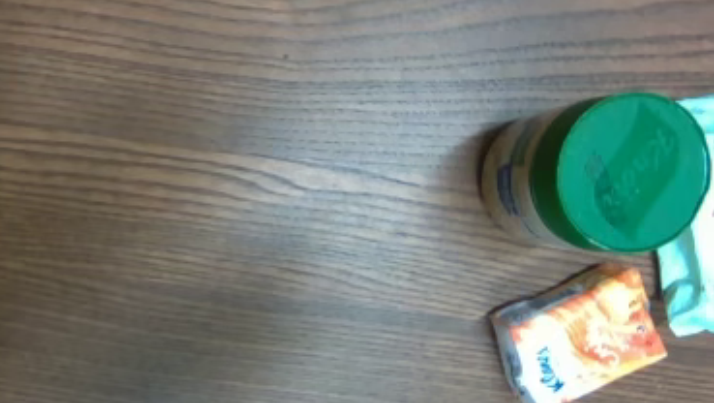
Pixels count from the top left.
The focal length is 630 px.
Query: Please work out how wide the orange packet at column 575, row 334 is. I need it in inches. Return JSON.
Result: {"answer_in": 2.1}
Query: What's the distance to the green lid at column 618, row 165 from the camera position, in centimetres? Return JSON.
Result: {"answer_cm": 23.8}
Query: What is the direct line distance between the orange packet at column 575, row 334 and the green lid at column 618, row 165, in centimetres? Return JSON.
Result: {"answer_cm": 10.9}
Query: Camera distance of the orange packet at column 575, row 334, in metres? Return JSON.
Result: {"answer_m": 0.316}
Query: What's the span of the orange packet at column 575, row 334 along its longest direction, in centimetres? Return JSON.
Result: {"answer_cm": 7.7}
